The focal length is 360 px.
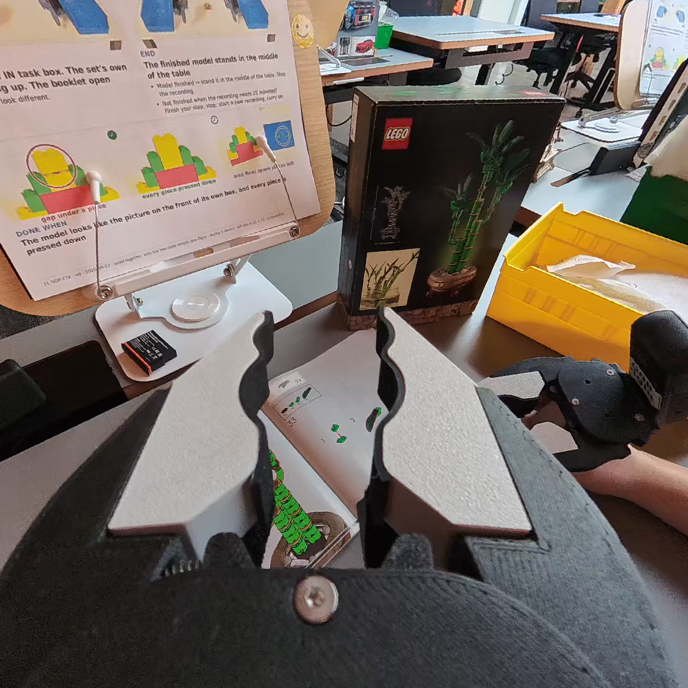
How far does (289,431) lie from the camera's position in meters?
0.38

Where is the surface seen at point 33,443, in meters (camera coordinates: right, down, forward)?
(-0.318, 0.101, 0.356)

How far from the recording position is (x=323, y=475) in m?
0.35

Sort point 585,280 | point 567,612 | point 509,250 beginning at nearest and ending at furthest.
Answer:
point 567,612, point 509,250, point 585,280

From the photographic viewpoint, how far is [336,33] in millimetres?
1679

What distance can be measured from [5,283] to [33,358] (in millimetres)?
190

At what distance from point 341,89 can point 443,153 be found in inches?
69.21

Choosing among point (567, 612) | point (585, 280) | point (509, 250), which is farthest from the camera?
point (585, 280)

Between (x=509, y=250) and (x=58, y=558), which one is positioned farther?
(x=509, y=250)

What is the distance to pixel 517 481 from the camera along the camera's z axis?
0.07 m

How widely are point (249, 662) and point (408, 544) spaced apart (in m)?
0.03

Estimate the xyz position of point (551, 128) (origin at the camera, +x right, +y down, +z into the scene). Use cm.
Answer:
(20.0, -21.0, 36.6)

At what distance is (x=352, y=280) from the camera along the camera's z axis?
434mm

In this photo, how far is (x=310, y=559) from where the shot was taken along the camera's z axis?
0.974 feet

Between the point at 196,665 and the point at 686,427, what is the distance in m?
0.56

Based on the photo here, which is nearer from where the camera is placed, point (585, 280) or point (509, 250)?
point (509, 250)

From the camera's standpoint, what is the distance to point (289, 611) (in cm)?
4.9

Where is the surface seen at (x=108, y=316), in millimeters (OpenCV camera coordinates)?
(-311, -37, 463)

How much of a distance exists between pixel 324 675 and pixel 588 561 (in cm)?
4.4

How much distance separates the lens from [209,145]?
1.067ft

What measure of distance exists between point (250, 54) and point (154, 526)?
391mm

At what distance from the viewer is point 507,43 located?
7.408 feet

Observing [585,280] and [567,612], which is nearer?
[567,612]
